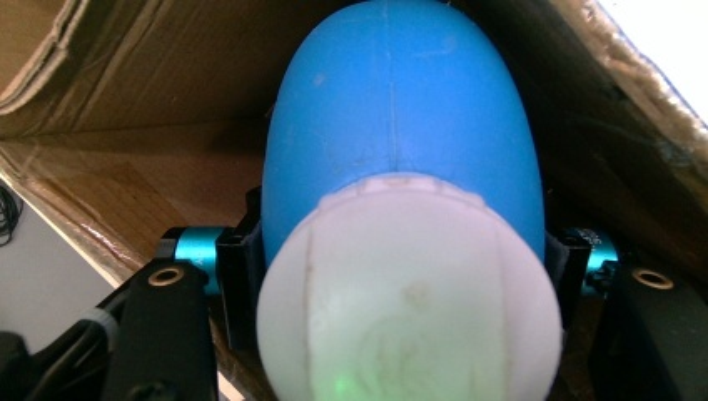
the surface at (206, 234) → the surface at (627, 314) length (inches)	3.4
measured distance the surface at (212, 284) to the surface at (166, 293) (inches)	0.6
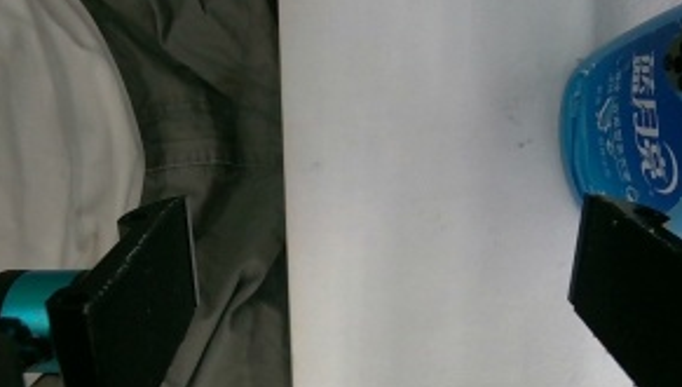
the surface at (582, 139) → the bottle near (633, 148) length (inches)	1.3
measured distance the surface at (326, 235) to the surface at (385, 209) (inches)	1.3
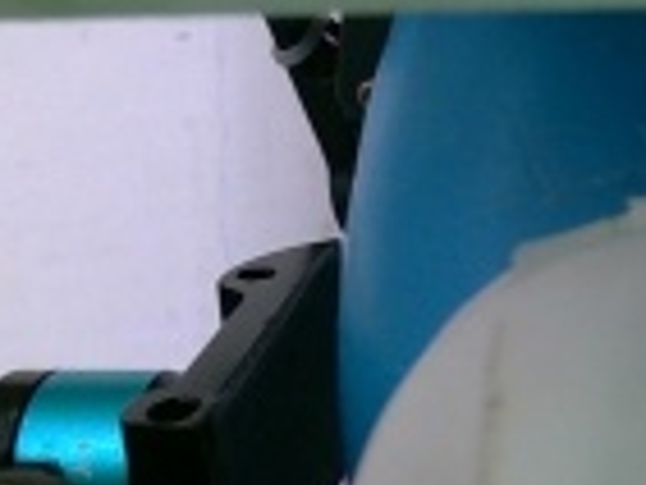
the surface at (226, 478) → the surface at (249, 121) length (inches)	10.5
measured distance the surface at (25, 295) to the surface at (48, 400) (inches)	11.3
